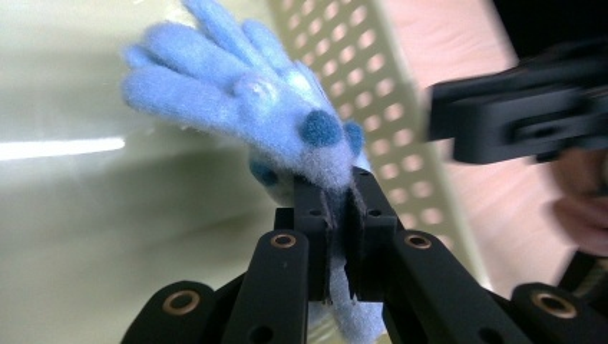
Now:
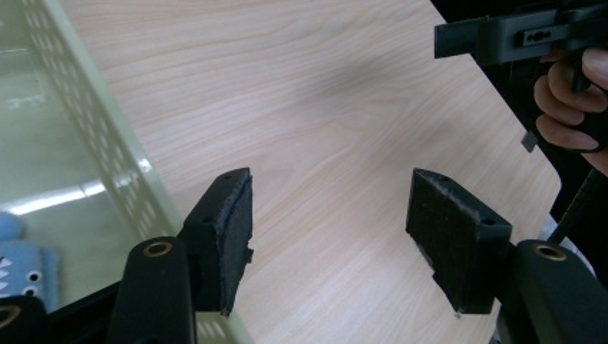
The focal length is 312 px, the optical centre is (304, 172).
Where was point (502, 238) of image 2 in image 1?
on the gripper
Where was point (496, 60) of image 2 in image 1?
moved
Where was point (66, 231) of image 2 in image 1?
hidden
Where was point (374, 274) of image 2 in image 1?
hidden
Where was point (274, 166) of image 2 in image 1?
hidden
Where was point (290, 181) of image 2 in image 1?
hidden
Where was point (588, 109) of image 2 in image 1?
out of view
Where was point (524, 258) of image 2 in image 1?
on the gripper
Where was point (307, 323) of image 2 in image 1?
hidden
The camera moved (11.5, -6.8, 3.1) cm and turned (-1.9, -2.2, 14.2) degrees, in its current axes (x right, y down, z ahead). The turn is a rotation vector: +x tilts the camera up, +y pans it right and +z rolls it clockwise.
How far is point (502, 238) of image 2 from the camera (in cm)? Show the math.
In image 1: it moves with the camera, so can't triangulate
Depth ≈ 6.7 cm
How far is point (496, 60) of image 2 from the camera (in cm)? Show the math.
In image 1: it moved, so can't triangulate
Depth ≈ 18.0 cm
